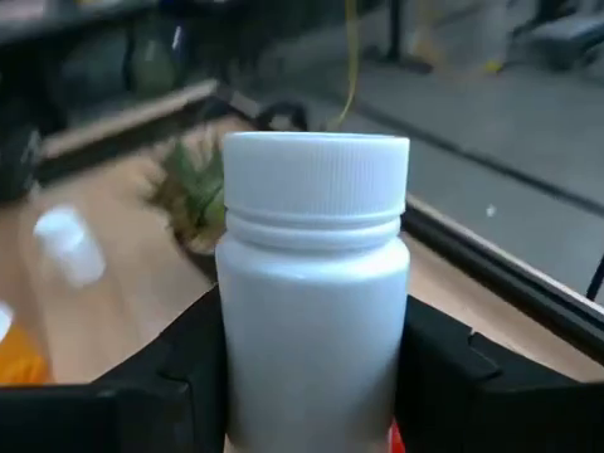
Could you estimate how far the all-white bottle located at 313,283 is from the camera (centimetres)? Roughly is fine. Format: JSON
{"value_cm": 7}
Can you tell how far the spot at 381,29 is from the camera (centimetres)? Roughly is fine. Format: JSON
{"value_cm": 350}
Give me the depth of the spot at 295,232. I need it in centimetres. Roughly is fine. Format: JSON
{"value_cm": 7}
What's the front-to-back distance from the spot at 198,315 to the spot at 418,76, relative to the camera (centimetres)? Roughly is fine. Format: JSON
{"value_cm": 280}
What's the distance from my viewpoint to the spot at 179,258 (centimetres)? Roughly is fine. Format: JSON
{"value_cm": 40}
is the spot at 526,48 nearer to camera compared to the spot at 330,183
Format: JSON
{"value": false}
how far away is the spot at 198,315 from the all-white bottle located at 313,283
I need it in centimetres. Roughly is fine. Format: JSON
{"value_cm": 3}
